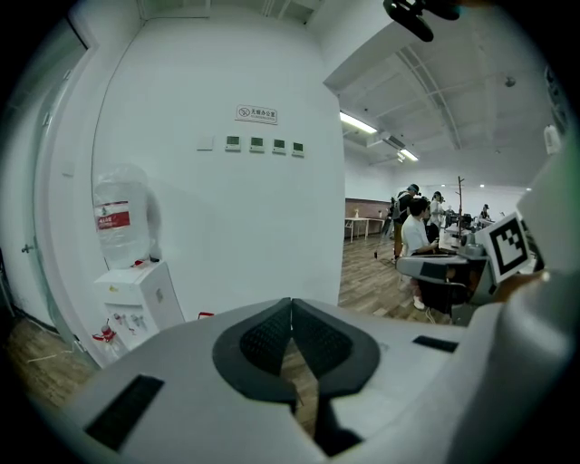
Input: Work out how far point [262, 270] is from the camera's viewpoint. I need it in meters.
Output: That's 0.858 m.
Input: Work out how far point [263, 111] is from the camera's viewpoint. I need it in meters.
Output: That's 0.693 m.
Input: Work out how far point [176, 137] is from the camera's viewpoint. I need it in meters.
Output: That's 0.536 m.
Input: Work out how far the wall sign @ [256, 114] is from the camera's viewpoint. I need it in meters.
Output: That's 0.682 m.
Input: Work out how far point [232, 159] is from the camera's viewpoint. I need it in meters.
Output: That's 0.686 m.
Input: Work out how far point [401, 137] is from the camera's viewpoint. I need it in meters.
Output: That's 3.468 m.
